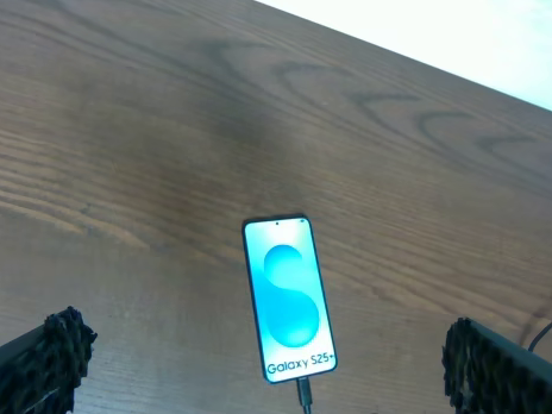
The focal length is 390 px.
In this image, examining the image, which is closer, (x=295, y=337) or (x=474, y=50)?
(x=295, y=337)

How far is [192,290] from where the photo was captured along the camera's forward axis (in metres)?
0.370

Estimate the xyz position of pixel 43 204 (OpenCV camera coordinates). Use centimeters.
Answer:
(-21.8, -0.3, 35.5)

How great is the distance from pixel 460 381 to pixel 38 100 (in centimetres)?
43.3

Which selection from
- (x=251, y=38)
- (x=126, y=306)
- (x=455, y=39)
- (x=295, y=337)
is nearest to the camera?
(x=126, y=306)

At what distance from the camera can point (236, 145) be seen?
431mm

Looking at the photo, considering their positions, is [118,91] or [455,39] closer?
[118,91]

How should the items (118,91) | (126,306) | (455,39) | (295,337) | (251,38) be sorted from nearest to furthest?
(126,306), (295,337), (118,91), (251,38), (455,39)

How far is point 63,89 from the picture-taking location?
0.394 meters

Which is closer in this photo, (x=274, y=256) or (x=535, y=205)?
(x=274, y=256)

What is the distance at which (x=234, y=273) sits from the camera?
0.388 m

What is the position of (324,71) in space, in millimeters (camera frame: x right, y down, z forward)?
(62, -175, 501)

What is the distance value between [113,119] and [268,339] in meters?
0.274

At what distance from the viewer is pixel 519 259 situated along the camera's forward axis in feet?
1.643

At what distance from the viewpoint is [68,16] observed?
0.420 metres

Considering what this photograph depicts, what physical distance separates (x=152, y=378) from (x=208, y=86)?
1.024 feet

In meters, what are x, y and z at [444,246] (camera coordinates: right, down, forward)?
(0.204, 0.048, 0.472)

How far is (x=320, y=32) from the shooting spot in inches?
20.47

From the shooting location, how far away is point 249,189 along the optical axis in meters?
0.420

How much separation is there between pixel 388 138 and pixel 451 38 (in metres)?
0.164

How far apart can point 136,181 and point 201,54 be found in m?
0.178

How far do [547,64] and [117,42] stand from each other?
0.562 meters

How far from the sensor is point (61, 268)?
13.49 inches
